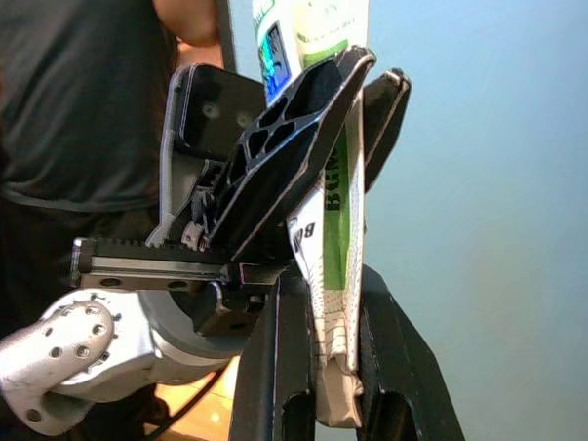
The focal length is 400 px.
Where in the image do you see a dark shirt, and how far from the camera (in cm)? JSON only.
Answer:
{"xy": [75, 97], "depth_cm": 64.1}

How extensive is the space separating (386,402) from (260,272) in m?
0.06

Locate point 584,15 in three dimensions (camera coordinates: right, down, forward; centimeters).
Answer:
(23.9, -16.9, 32.6)

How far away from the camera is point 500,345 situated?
1.265ft

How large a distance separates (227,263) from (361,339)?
53 mm

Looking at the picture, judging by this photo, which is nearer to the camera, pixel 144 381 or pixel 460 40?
pixel 144 381

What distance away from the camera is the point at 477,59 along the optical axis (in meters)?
0.37

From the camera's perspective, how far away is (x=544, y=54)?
13.48 inches

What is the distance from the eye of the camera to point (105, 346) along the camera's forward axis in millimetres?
182

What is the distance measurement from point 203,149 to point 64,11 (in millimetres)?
610

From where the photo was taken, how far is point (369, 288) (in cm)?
8.2

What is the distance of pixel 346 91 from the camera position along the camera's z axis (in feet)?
0.26

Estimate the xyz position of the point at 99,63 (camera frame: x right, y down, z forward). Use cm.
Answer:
(-31.2, -25.1, 62.6)

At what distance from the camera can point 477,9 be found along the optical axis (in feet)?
1.20

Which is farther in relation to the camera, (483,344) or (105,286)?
(483,344)

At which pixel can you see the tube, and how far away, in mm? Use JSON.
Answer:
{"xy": [332, 283], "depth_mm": 82}

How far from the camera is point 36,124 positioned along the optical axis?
0.65 m

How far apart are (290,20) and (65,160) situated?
70.9cm

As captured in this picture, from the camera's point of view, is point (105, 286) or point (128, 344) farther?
point (128, 344)
